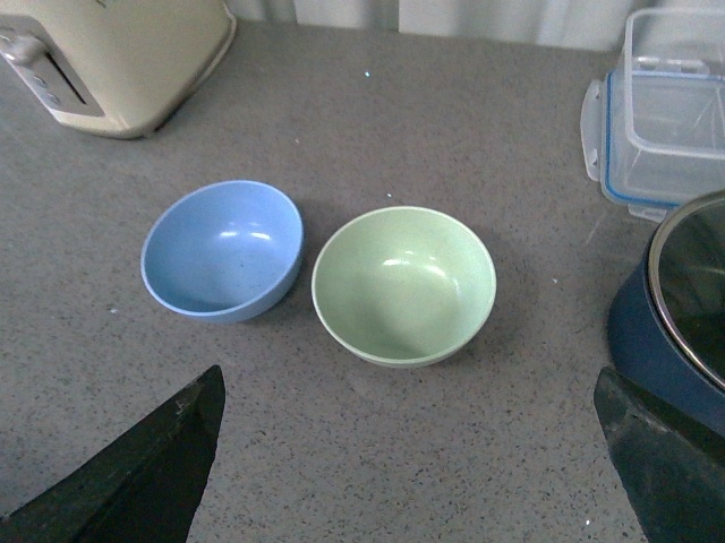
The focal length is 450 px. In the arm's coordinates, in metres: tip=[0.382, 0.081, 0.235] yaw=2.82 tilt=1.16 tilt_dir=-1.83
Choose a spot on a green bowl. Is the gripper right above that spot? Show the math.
Green bowl: at (403, 277)
Spot straight below the gripper: (419, 527)
Error right in the image: about -0.002 m
Error up in the image: about 0.188 m
Image right, in the arm's axes = (cos(yaw), sin(yaw)) = (cos(2.82), sin(2.82)) = (-0.949, 0.316)
Image up, in the arm's axes = (-sin(yaw), cos(yaw)) = (-0.316, -0.949)
Move = error right * image right + error up * image up = -0.002 * (-0.949, 0.316) + 0.188 * (-0.316, -0.949) = (-0.058, -0.179) m
Goal = tip + move = (0.382, 0.081) + (-0.058, -0.179) = (0.324, -0.098) m
Distance to move = sqrt((-0.058)^2 + (-0.179)^2) = 0.188 m
Lined up (within 0.02 m)? 0.188 >= 0.02, so no
